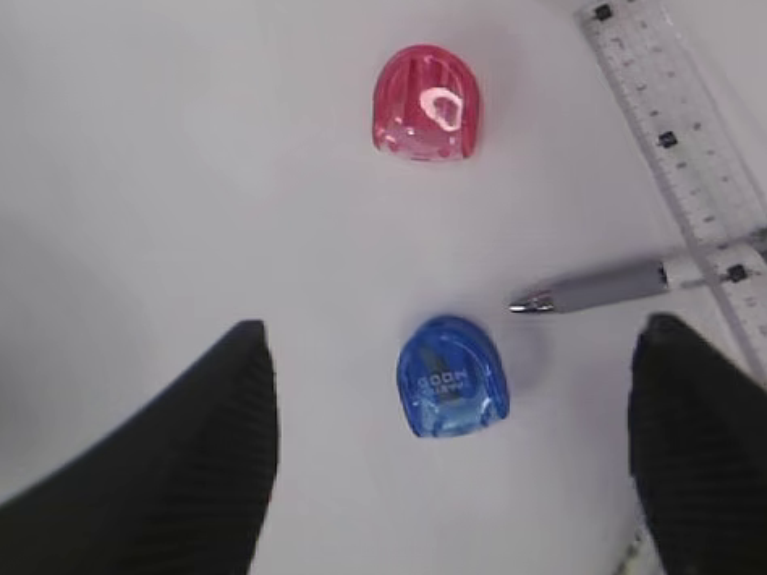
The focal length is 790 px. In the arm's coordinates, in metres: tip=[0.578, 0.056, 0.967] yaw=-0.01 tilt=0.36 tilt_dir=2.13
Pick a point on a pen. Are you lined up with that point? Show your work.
Pen: pixel (615, 284)
Where the gripper would land: (532, 183)
Error right in the image ≈ 0.030 m
Error up in the image ≈ -0.034 m
Image right, in the arm's axes = (cos(yaw), sin(yaw)) = (cos(-0.01), sin(-0.01)) = (1.000, -0.010)
Image up, in the arm's axes = (-sin(yaw), cos(yaw)) = (0.010, 1.000)
Move = error right × image right + error up × image up = 0.030 × (1.000, -0.010) + (-0.034) × (0.010, 1.000) = (0.030, -0.034) m
Target = tip + move = (0.578, 0.056) + (0.030, -0.034) = (0.608, 0.022) m
Length of the move = √(0.030² + (-0.034)²) = 0.045 m
Lined up (within 0.02 m)? 0.045 ≥ 0.02, so no
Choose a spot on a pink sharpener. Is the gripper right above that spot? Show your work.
Pink sharpener: pixel (427, 106)
Where the gripper would land: (532, 183)
Error right in the image ≈ -0.036 m
Error up in the image ≈ 0.029 m
Image right, in the arm's axes = (cos(yaw), sin(yaw)) = (cos(-0.01), sin(-0.01)) = (1.000, -0.010)
Image up, in the arm's axes = (-sin(yaw), cos(yaw)) = (0.010, 1.000)
Move = error right × image right + error up × image up = -0.036 × (1.000, -0.010) + 0.029 × (0.010, 1.000) = (-0.036, 0.029) m
Target = tip + move = (0.578, 0.056) + (-0.036, 0.029) = (0.542, 0.085) m
Length of the move = √((-0.036)² + 0.029²) = 0.046 m
Lined up (within 0.02 m)? 0.046 ≥ 0.02, so no
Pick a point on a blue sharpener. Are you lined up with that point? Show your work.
Blue sharpener: pixel (450, 378)
Where the gripper would land: (532, 183)
Error right in the image ≈ -0.026 m
Error up in the image ≈ -0.066 m
Image right, in the arm's axes = (cos(yaw), sin(yaw)) = (cos(-0.01), sin(-0.01)) = (1.000, -0.010)
Image up, in the arm's axes = (-sin(yaw), cos(yaw)) = (0.010, 1.000)
Move = error right × image right + error up × image up = -0.026 × (1.000, -0.010) + (-0.066) × (0.010, 1.000) = (-0.027, -0.066) m
Target = tip + move = (0.578, 0.056) + (-0.027, -0.066) = (0.551, -0.010) m
Length of the move = √((-0.027)² + (-0.066)²) = 0.071 m
Lined up (within 0.02 m)? 0.071 ≥ 0.02, so no
